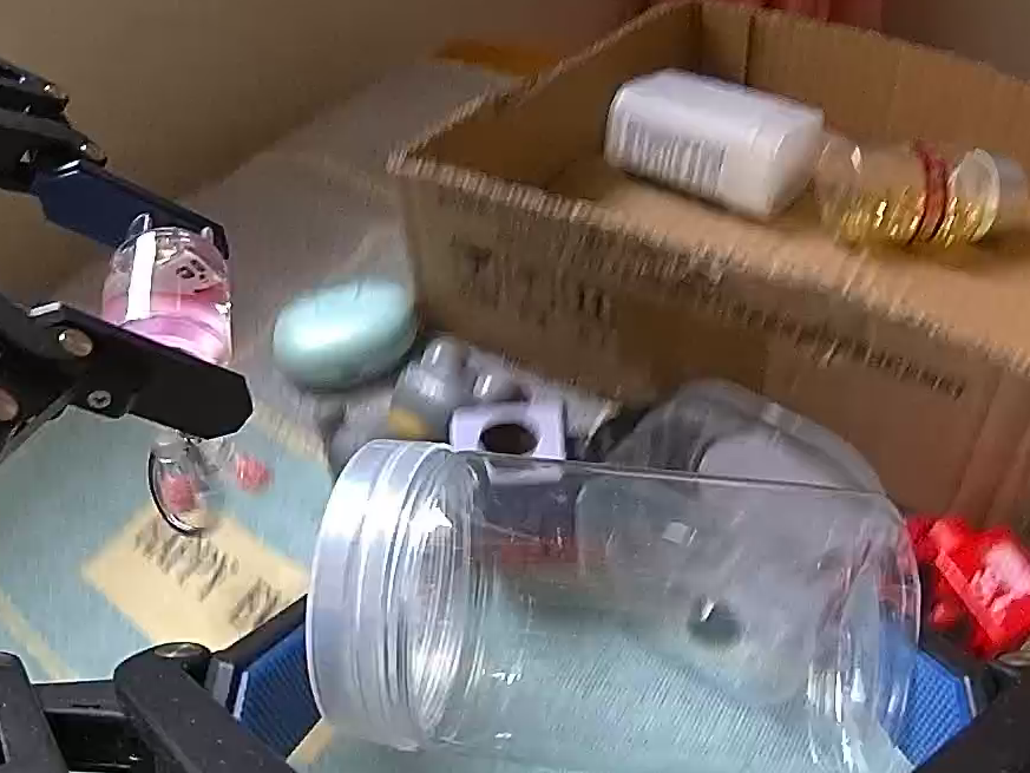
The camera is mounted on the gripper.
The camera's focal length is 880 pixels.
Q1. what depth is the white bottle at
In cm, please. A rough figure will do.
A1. Depth: 36 centimetres.

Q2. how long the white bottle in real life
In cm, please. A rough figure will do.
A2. It measures roughly 9 centimetres.

